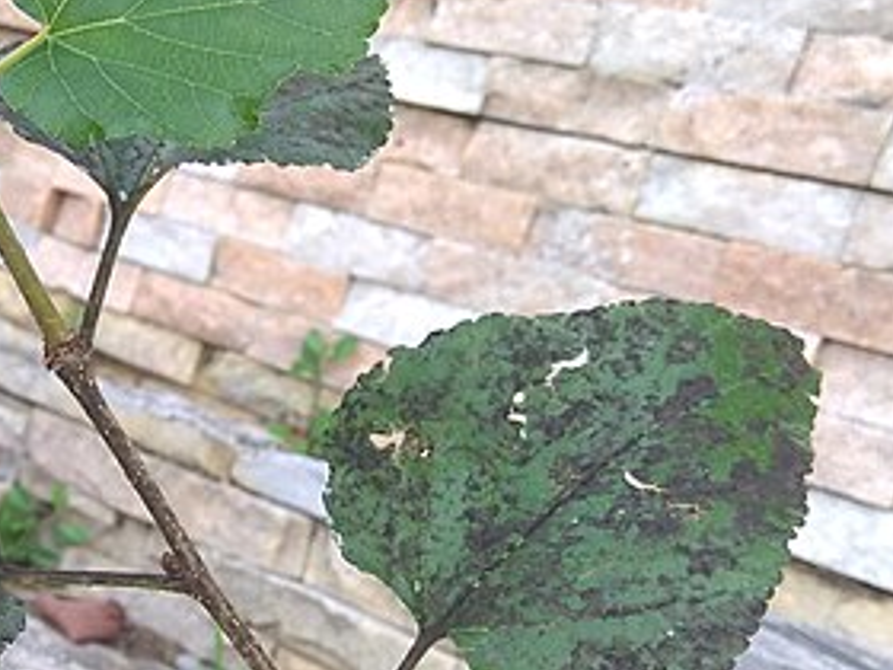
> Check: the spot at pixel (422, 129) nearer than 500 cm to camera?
yes
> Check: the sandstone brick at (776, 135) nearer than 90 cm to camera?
no
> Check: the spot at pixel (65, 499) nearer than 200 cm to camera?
no
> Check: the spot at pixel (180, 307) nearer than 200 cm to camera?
no
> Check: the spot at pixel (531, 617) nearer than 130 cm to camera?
yes
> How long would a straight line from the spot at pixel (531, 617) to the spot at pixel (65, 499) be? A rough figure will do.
68 in
